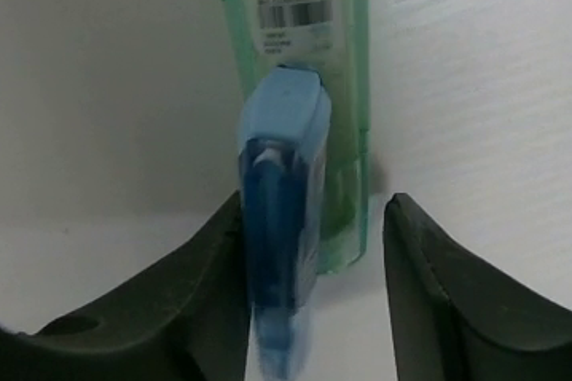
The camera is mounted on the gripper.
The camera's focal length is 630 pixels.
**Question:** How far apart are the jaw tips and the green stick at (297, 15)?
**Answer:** About 5.4 cm

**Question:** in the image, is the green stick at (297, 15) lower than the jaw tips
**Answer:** No

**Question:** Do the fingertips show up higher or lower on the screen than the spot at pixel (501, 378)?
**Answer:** Higher

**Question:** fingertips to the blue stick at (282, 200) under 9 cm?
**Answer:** Yes

